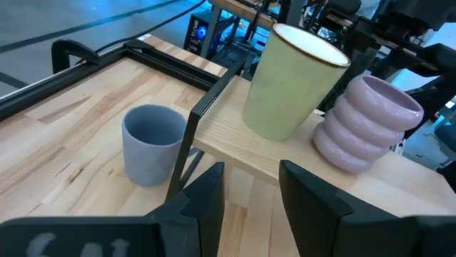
the slate blue mug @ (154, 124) axial distance ahead of gripper - 242 mm.
lateral correction for the slate blue mug - Left.
